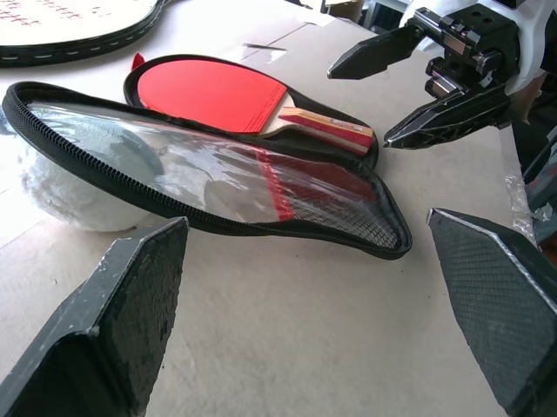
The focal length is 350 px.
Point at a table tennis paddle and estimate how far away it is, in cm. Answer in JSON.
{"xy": [235, 99], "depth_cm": 34.3}
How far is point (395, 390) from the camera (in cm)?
18.1
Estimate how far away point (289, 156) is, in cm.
28.1
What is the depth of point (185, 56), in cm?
38.9
